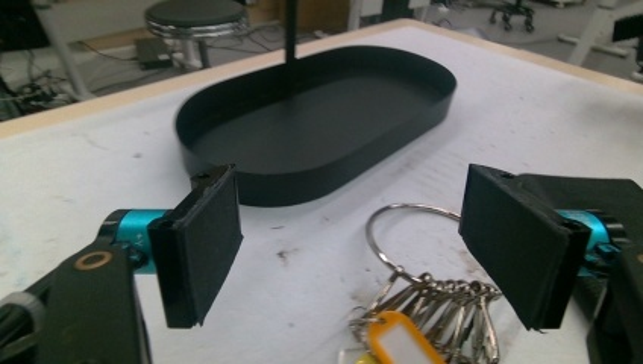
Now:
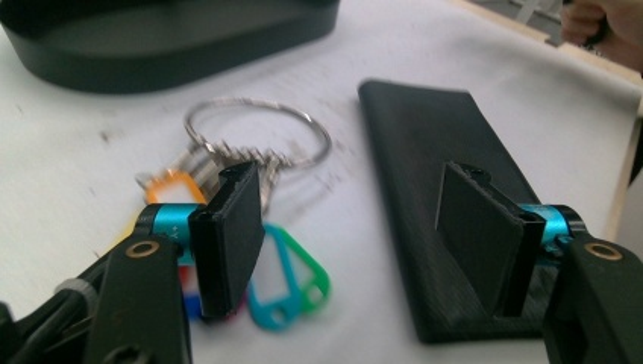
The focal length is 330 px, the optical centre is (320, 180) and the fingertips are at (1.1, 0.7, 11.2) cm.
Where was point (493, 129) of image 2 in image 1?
out of view
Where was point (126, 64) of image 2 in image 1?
[295, 179]
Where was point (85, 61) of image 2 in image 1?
[260, 180]
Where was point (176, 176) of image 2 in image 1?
[392, 318]
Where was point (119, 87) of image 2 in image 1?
[283, 199]
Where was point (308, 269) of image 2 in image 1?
out of view
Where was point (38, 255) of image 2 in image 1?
out of view
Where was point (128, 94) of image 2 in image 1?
[289, 206]
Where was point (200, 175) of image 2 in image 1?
[414, 312]
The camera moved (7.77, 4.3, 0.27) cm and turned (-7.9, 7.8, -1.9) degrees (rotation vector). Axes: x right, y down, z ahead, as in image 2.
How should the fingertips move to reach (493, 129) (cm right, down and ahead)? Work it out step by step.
Same point in image 1: out of view, so can't triangulate
Depth by eye: about 27.2 cm
Right of the camera = (x - centre x) * depth / focal length = (493 - 320) * 27.2 / 330 = 14.3 cm
Down from the camera = (y - centre y) * depth / focal length = (129 - 180) * 27.2 / 330 = -4.2 cm
Offset = (right, down, depth) - fingertips = (14.3, -4.2, 27.2) - (1.1, 0.7, 11.2) = (13.2, -4.9, 16.0) cm
Would closing now pinch that exact spot? no
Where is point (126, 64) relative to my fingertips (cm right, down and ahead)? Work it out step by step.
Same point in image 1: (295, 179)
Lens distortion: small
Without the rotation = (295, 179) rotated by (7.9, -7.8, 1.9) degrees = (249, 131)
Parallax in x = 249 - 126 = 123 px
Pixels from centre = 249 - 320 = -71 px
Depth = (focal length * move right - pixels from centre * move ahead) / parallax = (330 * 7.77 - (-71) * 0.27) / 123 = (2564.1 - (-19.17)) / 123 = 2583.27 / 123 = 21.0 cm
Right of the camera: about -12.5 cm
Down from the camera: about -7.5 cm
Offset = (right, down, depth) - fingertips = (-12.5, -7.5, 21.0) - (1.1, 0.7, 11.2) = (-13.6, -8.2, 9.8) cm
Would closing now pinch that exact spot? no
